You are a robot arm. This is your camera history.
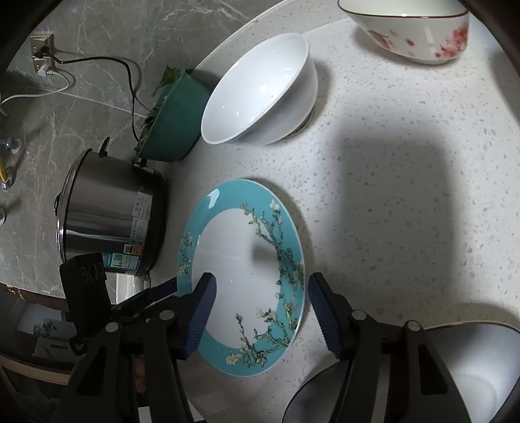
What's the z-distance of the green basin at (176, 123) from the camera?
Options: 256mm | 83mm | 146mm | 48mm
256mm
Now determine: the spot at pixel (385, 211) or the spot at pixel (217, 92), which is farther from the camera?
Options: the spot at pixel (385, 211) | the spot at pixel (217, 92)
the spot at pixel (217, 92)
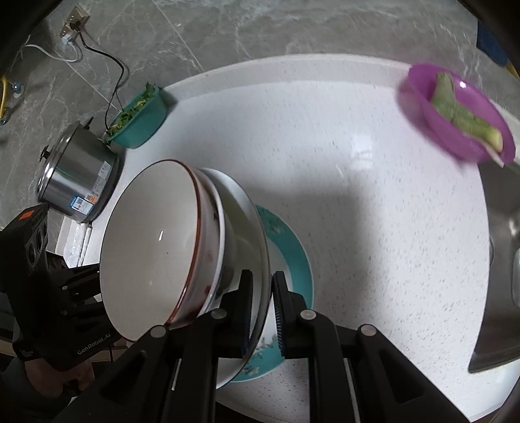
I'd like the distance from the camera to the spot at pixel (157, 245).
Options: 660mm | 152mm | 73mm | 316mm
152mm
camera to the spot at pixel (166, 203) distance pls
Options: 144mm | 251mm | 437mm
144mm
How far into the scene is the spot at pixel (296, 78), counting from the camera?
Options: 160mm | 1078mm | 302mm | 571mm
302mm
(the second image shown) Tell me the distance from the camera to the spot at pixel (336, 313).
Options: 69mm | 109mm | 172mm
172mm
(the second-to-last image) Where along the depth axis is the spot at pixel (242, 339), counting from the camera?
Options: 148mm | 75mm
148mm
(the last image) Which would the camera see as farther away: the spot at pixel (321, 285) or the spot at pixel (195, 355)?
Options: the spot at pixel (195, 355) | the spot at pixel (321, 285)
the spot at pixel (321, 285)
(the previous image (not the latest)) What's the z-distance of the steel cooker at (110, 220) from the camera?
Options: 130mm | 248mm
248mm
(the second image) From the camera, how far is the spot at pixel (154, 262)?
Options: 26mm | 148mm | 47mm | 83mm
148mm
